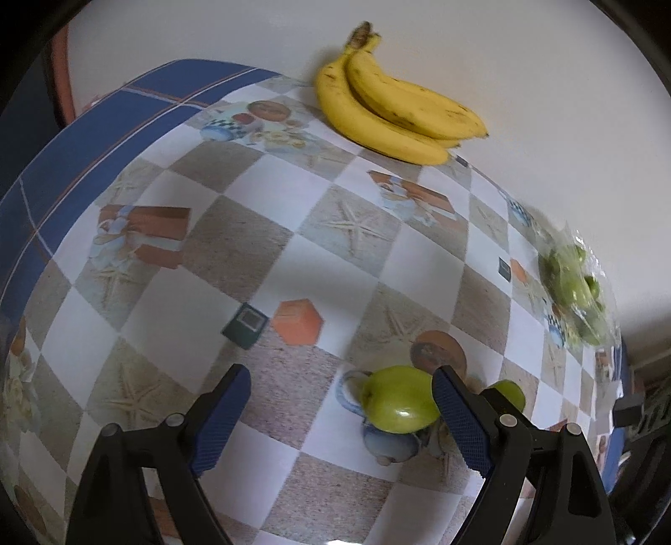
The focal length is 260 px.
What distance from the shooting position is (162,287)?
0.436 feet

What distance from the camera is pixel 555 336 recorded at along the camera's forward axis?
0.721 ft

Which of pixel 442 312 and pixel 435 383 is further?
pixel 442 312

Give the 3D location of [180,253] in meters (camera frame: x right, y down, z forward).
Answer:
(-0.104, -0.028, 0.144)

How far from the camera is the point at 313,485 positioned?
11.8 centimetres

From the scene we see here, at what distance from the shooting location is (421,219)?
212 mm

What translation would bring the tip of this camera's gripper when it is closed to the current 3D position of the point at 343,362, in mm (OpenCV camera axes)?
(2, 6, 19)

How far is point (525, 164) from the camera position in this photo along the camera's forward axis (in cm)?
25.3

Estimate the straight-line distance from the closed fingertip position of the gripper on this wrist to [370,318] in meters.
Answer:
0.044

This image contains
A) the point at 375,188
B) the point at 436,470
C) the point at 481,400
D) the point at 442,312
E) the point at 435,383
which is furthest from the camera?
the point at 375,188

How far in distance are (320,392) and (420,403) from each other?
0.185 ft

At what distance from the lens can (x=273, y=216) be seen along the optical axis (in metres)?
0.171

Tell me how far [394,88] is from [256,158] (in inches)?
6.01

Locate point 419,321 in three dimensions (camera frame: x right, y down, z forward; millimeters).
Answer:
(56, 19, 174)

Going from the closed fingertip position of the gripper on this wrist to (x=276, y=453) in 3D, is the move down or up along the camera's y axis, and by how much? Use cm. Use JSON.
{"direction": "down", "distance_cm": 5.3}

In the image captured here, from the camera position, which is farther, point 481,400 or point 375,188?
point 375,188

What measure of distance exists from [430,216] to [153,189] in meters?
0.239

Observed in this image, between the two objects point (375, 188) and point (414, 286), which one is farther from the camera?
point (375, 188)

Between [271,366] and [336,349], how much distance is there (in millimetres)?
40

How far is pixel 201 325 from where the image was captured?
0.438ft

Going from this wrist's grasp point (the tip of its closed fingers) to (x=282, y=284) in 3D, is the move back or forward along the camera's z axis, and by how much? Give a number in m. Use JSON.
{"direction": "forward", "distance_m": 0.026}

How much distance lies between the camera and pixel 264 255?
0.160m

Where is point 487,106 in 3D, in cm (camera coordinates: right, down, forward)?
(18.6, -23.8, 21.8)

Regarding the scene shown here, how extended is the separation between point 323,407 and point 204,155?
0.712 feet

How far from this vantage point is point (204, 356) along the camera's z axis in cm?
12.8

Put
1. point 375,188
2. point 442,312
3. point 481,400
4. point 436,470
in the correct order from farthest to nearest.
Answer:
point 375,188 > point 442,312 > point 436,470 > point 481,400

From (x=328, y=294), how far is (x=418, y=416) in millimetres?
90
